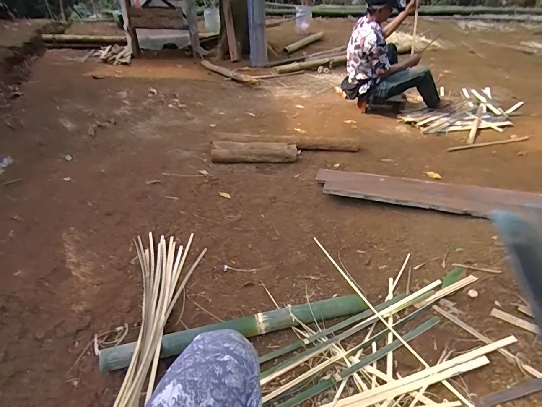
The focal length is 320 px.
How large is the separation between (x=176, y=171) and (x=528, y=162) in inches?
83.36

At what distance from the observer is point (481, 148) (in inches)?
83.40

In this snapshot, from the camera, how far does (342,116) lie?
244.9cm

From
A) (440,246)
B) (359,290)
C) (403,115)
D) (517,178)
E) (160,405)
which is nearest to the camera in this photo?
(160,405)

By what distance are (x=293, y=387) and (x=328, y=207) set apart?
2.709 feet

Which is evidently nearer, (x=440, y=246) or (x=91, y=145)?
(x=440, y=246)

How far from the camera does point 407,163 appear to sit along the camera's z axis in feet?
6.049

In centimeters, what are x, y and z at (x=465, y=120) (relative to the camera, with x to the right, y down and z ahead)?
(143.8, -61.2, 240.0)

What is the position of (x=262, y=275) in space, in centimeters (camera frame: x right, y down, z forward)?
(-3.1, 25.3, 114.9)

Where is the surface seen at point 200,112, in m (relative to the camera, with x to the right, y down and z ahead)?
(-0.563, -0.725, 2.597)

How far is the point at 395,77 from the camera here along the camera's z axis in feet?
7.597

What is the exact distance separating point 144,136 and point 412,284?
1893 mm

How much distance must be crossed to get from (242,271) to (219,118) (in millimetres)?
1656

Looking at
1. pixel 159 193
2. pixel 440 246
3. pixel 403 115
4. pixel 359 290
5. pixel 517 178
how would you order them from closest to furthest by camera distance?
pixel 359 290
pixel 440 246
pixel 159 193
pixel 517 178
pixel 403 115

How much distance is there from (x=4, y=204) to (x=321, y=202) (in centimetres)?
168.3

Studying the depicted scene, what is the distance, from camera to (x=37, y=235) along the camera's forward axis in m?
1.406

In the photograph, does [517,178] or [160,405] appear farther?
[517,178]

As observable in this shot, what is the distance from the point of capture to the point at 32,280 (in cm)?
113.3

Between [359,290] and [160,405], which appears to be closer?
[160,405]

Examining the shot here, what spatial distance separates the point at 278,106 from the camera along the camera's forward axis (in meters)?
2.670

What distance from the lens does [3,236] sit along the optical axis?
1.416 metres

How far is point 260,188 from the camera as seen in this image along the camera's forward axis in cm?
161.9

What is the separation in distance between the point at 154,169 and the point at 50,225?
0.585m
